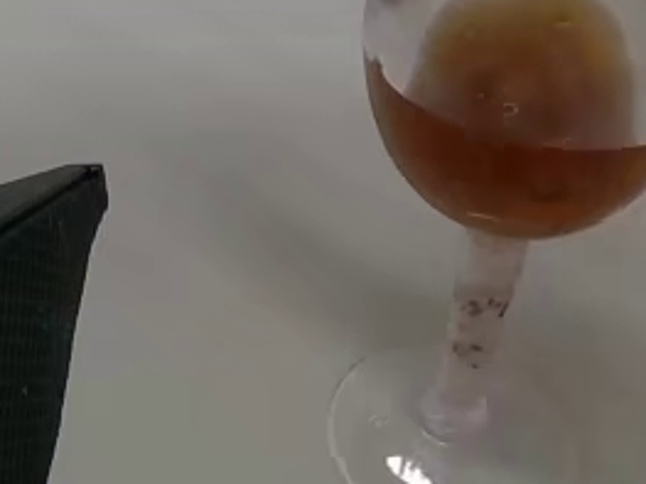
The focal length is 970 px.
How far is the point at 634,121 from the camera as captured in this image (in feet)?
0.565

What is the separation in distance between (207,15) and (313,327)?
19.3cm

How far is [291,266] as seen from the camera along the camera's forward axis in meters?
0.305

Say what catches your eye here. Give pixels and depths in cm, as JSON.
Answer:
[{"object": "drink", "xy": [521, 119], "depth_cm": 17.0}]

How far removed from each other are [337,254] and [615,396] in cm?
9.3

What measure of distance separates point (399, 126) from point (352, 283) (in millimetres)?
120

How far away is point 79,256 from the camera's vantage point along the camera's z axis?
9.7 cm

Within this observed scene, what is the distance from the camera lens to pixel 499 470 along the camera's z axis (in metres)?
0.256

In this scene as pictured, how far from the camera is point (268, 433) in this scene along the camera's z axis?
26.1 cm

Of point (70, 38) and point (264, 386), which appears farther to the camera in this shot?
point (70, 38)

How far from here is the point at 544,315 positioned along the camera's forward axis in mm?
296

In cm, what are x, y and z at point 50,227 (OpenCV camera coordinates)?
(-2.4, -0.1, 8.6)

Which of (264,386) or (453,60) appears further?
(264,386)

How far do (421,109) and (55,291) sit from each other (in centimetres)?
10.4

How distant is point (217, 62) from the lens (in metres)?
0.395

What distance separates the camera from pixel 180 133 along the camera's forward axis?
356 millimetres

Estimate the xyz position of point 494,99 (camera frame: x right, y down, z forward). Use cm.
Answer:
(3.0, -2.5, 17.0)

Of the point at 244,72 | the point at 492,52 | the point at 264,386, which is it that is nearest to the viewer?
the point at 492,52
